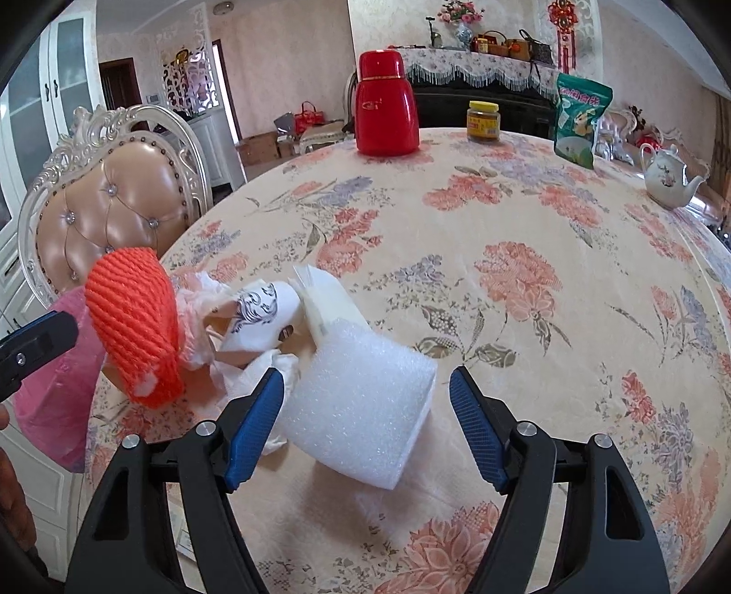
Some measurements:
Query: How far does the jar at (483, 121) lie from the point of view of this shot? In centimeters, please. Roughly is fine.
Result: 54 centimetres.
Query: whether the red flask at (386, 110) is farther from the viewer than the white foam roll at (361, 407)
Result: Yes.
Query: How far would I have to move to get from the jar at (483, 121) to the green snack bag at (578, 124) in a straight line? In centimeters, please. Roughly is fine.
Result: 25 centimetres.
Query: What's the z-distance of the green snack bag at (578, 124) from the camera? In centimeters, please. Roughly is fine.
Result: 43 centimetres.
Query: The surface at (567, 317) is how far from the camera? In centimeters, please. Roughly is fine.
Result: 20 centimetres.
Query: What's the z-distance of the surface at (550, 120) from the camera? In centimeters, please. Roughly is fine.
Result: 168 centimetres.
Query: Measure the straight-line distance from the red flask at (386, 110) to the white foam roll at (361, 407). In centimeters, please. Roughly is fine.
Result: 54 centimetres.
